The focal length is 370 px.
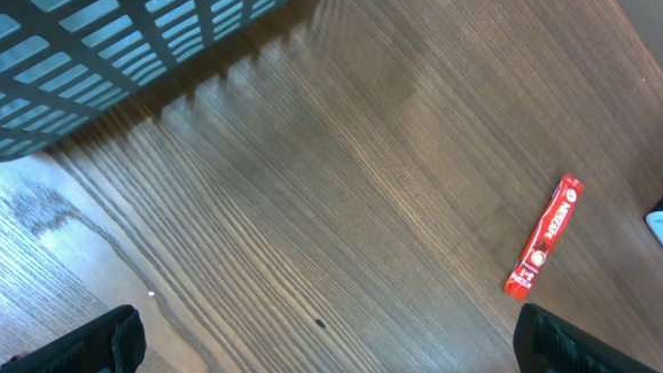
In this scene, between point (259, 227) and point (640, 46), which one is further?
point (640, 46)

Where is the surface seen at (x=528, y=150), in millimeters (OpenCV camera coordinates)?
(229, -41, 434)

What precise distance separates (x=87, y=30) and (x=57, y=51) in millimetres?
18

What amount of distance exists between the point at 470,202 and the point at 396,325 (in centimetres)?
15.9

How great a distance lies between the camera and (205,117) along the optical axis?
360 millimetres

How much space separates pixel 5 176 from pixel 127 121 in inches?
4.47

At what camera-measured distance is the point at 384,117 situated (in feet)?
1.30

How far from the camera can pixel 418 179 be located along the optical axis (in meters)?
0.41

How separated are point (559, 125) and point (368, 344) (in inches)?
13.31

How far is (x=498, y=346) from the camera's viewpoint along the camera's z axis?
16.75 inches

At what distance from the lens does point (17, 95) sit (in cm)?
19.6

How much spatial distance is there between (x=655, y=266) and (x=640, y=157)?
142 mm

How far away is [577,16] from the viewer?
0.45m

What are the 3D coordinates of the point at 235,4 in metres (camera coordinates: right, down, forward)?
(-0.068, -0.130, 0.265)

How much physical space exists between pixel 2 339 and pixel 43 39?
0.30 meters

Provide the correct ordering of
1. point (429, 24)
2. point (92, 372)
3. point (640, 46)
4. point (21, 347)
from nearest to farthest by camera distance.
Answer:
point (92, 372) < point (21, 347) < point (429, 24) < point (640, 46)

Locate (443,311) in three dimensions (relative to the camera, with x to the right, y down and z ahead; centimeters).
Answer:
(12.4, 13.9, 41.1)

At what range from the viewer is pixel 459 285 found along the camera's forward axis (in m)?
0.41

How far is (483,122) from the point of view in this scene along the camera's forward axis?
42.2cm

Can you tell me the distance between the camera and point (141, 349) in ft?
0.31

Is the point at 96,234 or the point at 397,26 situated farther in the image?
the point at 397,26

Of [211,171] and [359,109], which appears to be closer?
[211,171]

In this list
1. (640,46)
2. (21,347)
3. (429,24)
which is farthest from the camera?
(640,46)
